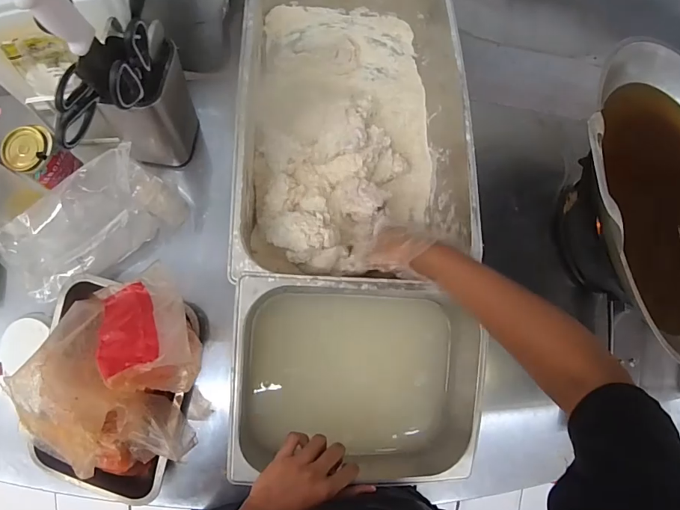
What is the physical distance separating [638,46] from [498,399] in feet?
2.11

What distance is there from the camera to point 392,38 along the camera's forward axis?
2.543 feet

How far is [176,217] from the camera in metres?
0.66

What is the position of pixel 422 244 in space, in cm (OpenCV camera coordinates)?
(10.0, -1.2, 55.1)

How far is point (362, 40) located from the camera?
76.2 centimetres

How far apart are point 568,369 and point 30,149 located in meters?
0.70

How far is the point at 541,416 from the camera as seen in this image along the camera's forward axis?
0.70 m

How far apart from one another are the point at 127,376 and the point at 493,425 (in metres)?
0.57

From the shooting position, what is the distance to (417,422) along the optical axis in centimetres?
62.8

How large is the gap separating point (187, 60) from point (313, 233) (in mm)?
364

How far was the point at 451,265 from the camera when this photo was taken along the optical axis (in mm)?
504

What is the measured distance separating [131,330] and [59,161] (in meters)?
0.28

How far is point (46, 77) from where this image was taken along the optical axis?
1.542 feet

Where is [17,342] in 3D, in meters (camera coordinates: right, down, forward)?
(-0.477, 0.133, 0.554)

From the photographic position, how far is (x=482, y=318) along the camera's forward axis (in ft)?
1.54

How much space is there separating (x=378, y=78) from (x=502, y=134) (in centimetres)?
28.4

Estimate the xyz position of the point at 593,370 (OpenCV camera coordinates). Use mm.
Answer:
(233, 101, 360)

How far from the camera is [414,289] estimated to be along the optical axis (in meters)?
0.56
